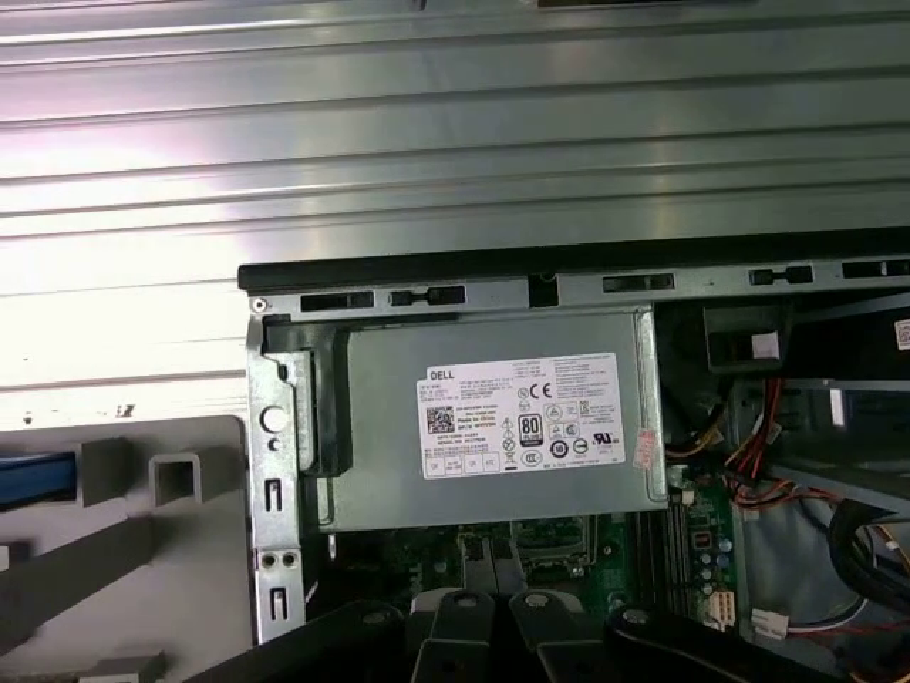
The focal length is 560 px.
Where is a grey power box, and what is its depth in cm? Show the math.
Location: (478, 406)
Opposite edges: (253, 416), (657, 387)
Apparent span = √((657 − 253)² + (416 − 387)²) = 405 px
True span ≈ 15.1 cm
Distance = focal length × true span ÷ apparent span = 560 × 15.1 ÷ 405 = 20.9 cm
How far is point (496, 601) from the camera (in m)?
0.12
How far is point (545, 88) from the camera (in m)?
0.39
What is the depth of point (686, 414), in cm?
36.4
